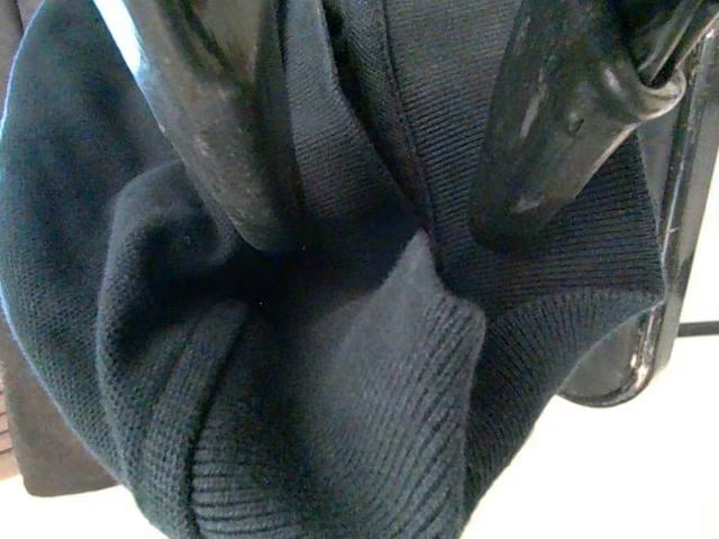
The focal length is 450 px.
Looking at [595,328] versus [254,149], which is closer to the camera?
[254,149]

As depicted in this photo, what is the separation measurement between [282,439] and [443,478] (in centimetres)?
2.5

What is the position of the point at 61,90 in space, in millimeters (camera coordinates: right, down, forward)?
(-77, -47, 113)

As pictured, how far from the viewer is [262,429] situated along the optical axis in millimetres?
65

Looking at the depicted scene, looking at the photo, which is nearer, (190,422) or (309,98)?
(190,422)

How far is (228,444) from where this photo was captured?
0.203 ft

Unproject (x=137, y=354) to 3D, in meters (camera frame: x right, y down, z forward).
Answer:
(-0.036, 0.013, 0.071)

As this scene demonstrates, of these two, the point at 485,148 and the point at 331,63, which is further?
the point at 331,63

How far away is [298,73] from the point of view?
0.102m

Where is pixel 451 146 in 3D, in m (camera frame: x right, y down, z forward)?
(0.019, -0.027, 0.094)

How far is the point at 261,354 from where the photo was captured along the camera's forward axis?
7.9 cm

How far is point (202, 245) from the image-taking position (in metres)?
0.086

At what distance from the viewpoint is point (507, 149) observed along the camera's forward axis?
0.223 ft

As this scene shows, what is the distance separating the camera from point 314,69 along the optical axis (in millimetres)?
101

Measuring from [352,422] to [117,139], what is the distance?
0.306 feet

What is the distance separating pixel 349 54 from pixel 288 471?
8.7 centimetres

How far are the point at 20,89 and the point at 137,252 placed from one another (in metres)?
0.074

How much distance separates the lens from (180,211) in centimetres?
8.7

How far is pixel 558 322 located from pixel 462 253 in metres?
0.023

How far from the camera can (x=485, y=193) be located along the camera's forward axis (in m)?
0.080

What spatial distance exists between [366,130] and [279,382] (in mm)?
57
